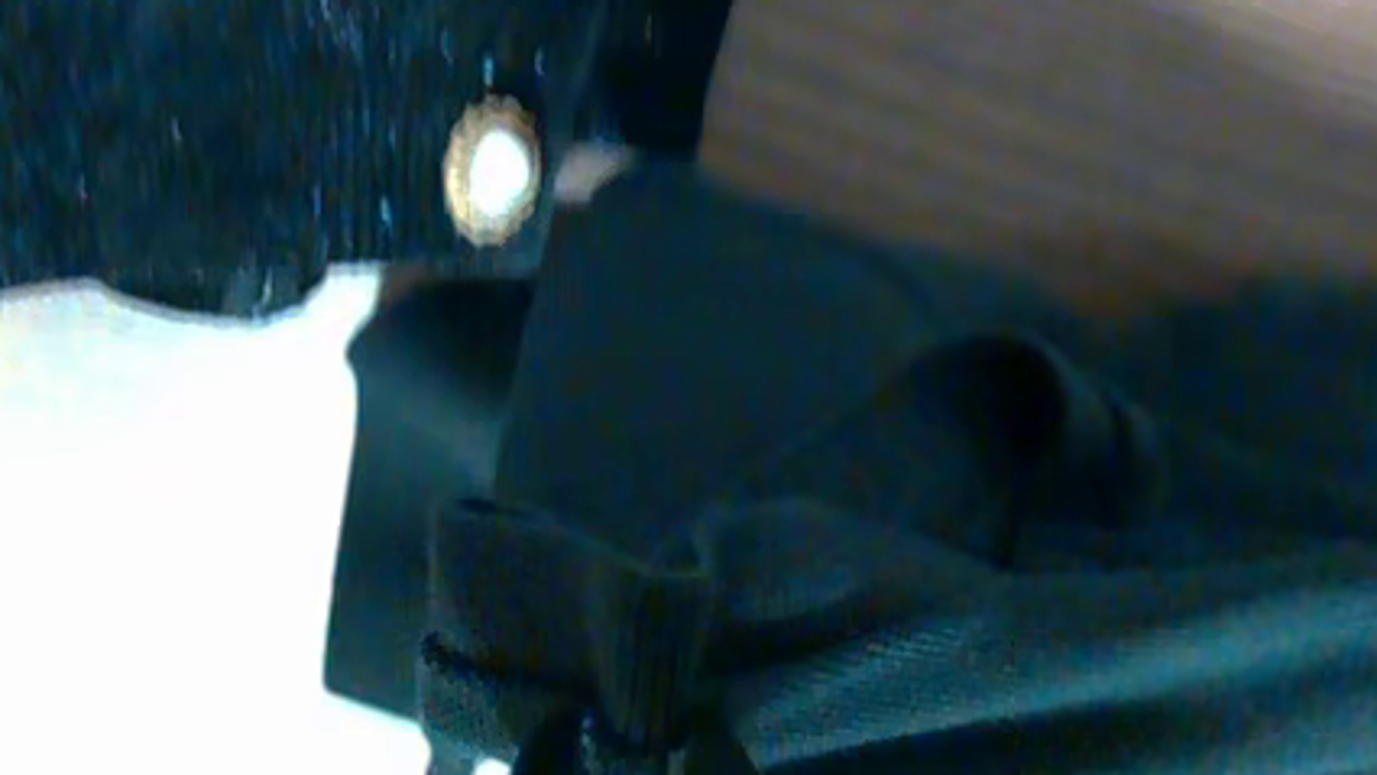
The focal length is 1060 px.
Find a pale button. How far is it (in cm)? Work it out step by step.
Position in the image: (494, 154)
Opposite edges: (492, 98), (492, 244)
Span in the image = 244 - 98 = 146 px
Actual span ~ 2.5 cm
Depth = focal length * actual span / span in the image = 1060 * 2.5 / 146 = 18.2 cm
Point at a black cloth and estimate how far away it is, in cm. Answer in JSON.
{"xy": [76, 37], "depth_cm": 19.2}
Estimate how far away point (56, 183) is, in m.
0.197
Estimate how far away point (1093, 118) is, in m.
0.254
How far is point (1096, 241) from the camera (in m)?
0.263
